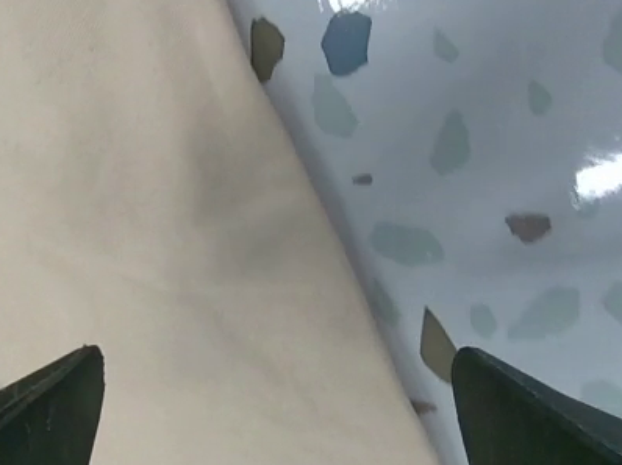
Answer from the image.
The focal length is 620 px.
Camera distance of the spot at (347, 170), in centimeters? 16.7 cm.
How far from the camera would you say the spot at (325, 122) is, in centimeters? 16.3 cm.
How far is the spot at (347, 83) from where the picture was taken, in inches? 6.2 in.
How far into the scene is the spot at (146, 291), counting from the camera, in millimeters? 197 mm.
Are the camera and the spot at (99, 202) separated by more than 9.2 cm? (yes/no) Yes.
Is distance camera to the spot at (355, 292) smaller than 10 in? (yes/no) Yes.
